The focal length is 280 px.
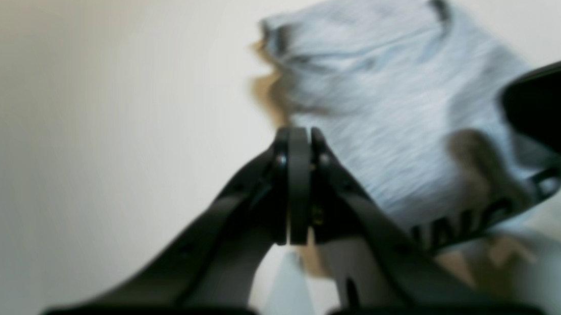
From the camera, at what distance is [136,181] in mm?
239

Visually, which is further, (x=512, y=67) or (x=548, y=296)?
(x=512, y=67)

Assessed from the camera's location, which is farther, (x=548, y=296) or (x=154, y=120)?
(x=154, y=120)

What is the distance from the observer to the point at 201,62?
284 mm

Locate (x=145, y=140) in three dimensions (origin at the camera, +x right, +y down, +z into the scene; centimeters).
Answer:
(-12.0, -1.5, 25.5)

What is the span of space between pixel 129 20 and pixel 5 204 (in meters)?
0.23

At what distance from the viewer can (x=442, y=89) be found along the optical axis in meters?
0.22

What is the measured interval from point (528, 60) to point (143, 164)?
1.113 ft

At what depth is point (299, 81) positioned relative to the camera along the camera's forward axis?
24.3cm

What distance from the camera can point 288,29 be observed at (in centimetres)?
25.5

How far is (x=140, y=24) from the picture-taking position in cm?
32.9

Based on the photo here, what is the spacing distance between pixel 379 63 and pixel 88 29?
0.34 metres

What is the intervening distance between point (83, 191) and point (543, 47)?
0.41 m

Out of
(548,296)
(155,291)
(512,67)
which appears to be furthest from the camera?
(512,67)

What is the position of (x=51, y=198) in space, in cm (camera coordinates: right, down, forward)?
(-19.5, 3.5, 24.7)

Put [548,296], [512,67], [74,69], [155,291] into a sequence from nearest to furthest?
[155,291], [548,296], [512,67], [74,69]

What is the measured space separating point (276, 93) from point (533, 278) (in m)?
0.23

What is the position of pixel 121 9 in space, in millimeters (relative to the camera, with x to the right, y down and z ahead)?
(-193, -181, 348)

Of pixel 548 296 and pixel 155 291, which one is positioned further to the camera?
pixel 548 296

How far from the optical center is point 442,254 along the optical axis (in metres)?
0.17

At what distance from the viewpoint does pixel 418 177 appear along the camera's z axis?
198 millimetres

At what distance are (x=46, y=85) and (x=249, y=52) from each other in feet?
0.74

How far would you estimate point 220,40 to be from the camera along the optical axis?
0.965 feet
